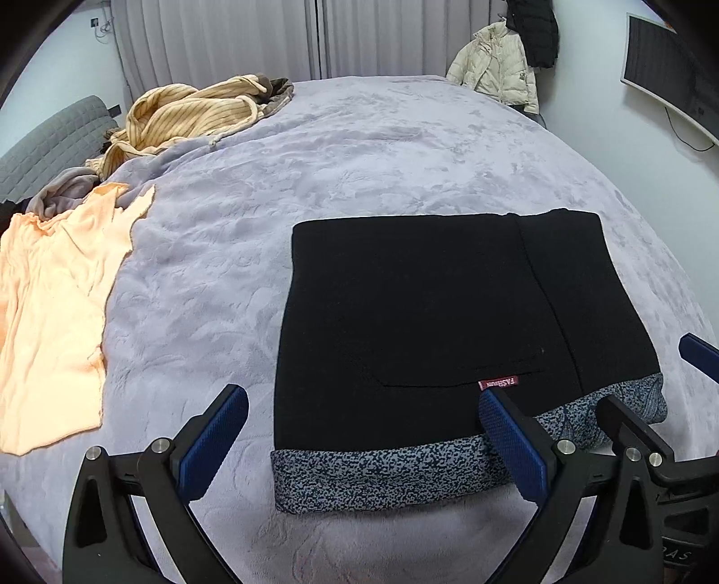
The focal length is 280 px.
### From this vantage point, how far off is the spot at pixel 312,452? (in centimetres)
About 11.8 cm.

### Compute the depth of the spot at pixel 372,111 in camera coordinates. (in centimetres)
58.5 cm or so.

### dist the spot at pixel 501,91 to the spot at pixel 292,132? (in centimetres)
Just about 149.6 cm.

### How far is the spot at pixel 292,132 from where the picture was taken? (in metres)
Depth: 0.492 m.

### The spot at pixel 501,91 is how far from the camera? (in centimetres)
About 113.1 cm.

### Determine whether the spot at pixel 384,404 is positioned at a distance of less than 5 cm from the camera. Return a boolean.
false

